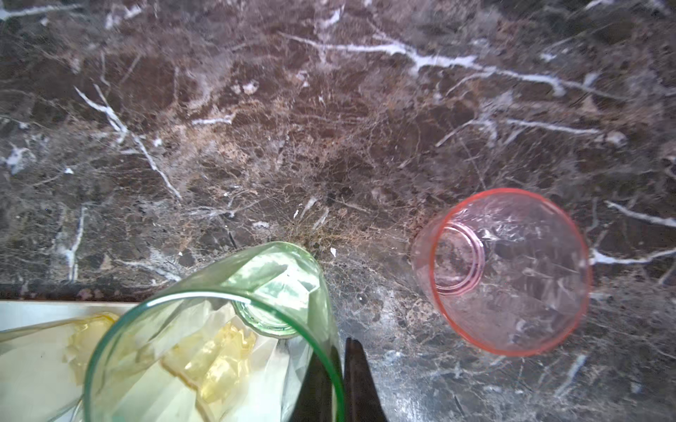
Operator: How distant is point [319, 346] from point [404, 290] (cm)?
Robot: 15.7 cm.
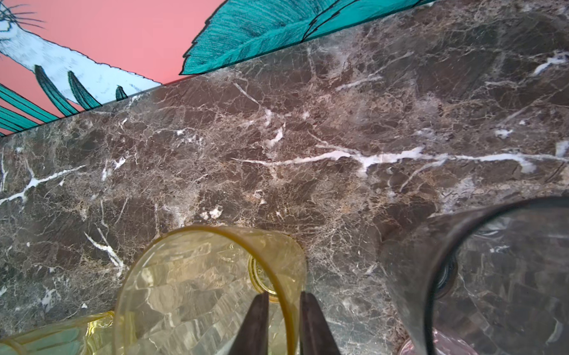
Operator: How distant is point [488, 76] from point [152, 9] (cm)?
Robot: 33.1 cm.
